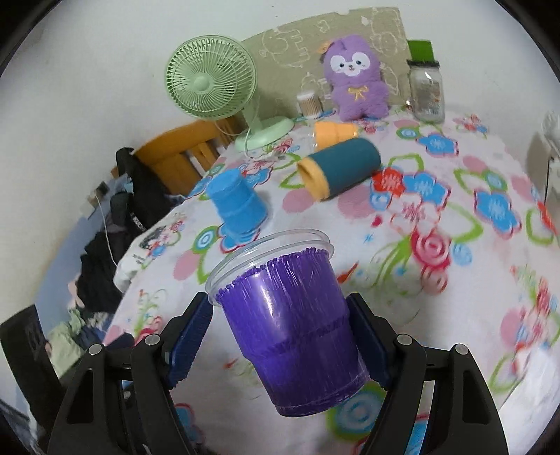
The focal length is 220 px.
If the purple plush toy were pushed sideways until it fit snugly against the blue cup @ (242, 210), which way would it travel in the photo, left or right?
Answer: Left
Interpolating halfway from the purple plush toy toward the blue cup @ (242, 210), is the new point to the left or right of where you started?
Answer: Left
